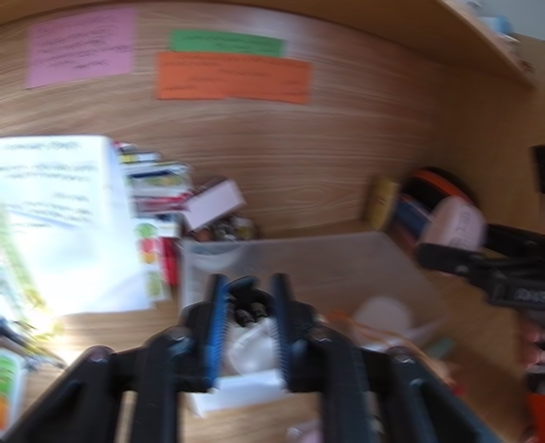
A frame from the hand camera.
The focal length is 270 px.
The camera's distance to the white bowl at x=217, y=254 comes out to 0.298 m.
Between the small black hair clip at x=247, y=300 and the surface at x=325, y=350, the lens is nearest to the surface at x=325, y=350.
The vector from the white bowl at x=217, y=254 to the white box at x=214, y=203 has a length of 0.060 m.
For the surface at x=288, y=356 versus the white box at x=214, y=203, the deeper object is the white box at x=214, y=203.
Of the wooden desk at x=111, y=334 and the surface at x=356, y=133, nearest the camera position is the wooden desk at x=111, y=334.
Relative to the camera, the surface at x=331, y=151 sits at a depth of 0.423 m.
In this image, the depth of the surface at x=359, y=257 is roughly 0.358 m.
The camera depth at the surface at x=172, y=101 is 0.294 m.
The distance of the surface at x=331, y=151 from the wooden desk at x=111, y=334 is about 0.405 m.
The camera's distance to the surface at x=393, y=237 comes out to 0.484 m.
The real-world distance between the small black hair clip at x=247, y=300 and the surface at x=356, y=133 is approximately 0.385 m.
